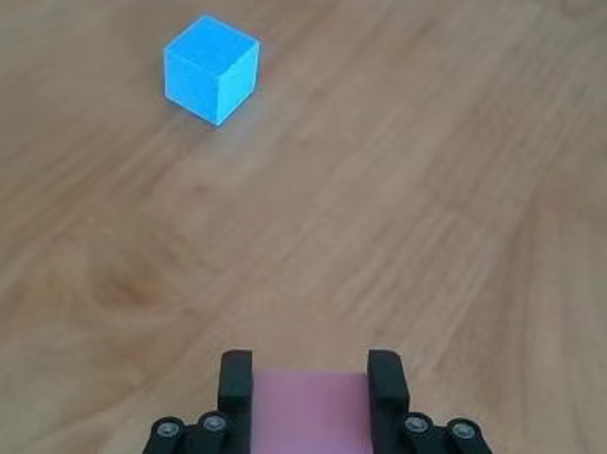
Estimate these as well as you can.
Query: Set the gripper width for the light blue building block at (213, 58): how wide is it?
A. 2.6 cm
B. 4.4 cm
Result: B.
Query: The pink block at (312, 442) and the light blue building block at (213, 58): which is further from the camera?
A. the light blue building block
B. the pink block
Result: A.
